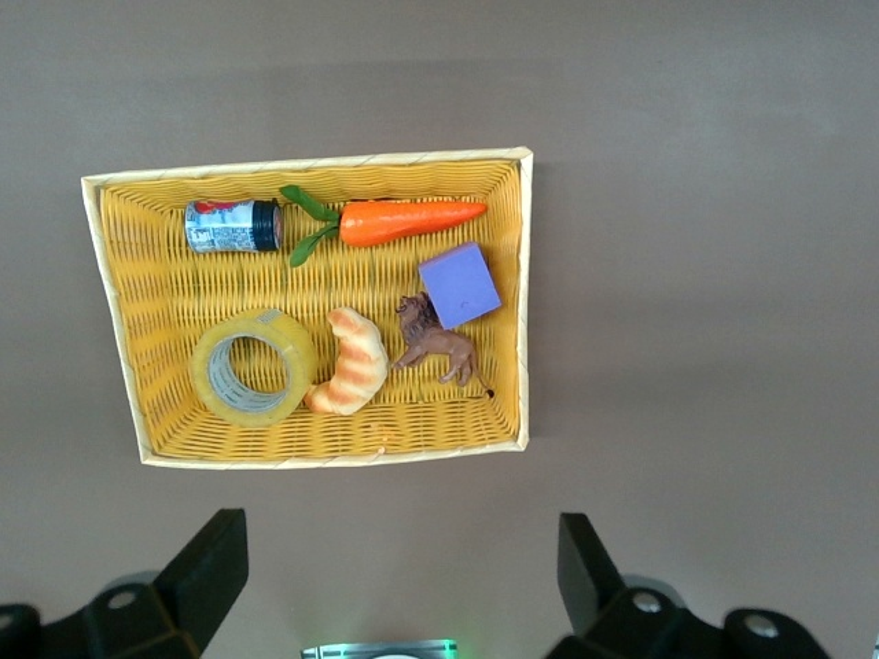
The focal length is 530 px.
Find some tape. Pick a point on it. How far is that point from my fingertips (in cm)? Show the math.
Where the fingertips would meet: at (407, 525), depth ≈ 16.4 cm
Tape: at (297, 359), depth ≈ 51.1 cm
Ahead = object depth − fingertip depth = 51.1 − 16.4 = 34.7 cm
Right of the fingertips ≈ -12.9 cm
Down from the fingertips ≈ -3.3 cm
Straight-line distance = √(ahead² + right² + down²) = √(34.7² + (-12.9)² + (-3.3)²) = 37.2 cm
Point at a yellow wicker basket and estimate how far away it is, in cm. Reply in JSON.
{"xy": [317, 162], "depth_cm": 45.7}
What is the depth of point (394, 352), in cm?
56.8
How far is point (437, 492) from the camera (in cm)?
61.7
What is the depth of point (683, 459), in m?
0.621
